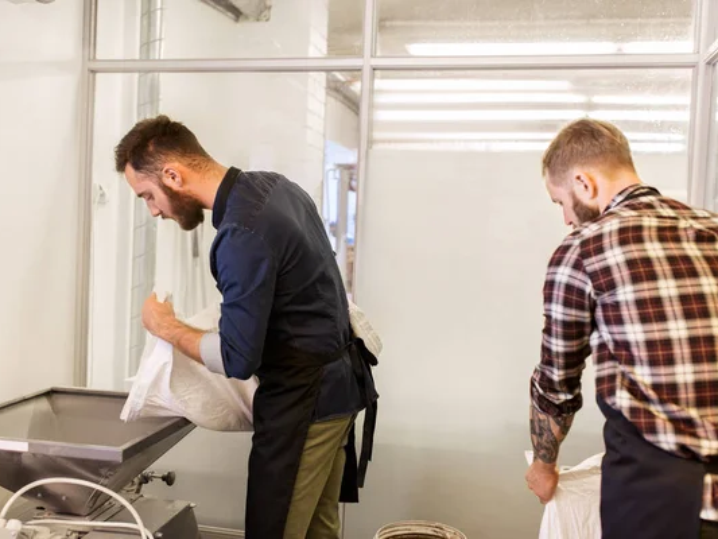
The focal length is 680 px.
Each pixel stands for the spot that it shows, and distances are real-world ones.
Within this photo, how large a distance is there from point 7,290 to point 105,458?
3.58ft

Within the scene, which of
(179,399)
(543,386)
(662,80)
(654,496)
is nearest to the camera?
(654,496)

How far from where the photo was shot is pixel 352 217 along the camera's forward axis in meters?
2.45

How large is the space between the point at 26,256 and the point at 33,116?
1.58ft

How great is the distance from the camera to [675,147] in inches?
87.7

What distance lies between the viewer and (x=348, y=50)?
2424 mm

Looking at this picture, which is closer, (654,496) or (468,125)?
(654,496)

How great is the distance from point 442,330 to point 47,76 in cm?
165

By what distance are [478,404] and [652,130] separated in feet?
3.57

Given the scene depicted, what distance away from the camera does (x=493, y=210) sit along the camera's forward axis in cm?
235

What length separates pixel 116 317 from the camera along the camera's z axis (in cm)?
266

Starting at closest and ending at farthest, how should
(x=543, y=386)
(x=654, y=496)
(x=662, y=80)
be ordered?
(x=654, y=496) → (x=543, y=386) → (x=662, y=80)

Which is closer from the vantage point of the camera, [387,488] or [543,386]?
[543,386]

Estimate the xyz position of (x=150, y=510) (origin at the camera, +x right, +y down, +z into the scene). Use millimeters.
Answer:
(-528, 608, 1726)

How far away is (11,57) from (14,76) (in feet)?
0.19

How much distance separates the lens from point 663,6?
2.23 metres

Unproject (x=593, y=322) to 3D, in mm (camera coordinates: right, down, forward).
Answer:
(412, 93, 1200)

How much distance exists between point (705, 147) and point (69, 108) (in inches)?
87.2

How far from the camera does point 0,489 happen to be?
222 cm

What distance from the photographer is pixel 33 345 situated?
7.84 ft

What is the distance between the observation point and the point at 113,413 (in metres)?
1.94

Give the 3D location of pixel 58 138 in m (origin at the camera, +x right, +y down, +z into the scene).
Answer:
(-1.09, -0.48, 2.48)

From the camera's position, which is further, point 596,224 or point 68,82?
point 68,82
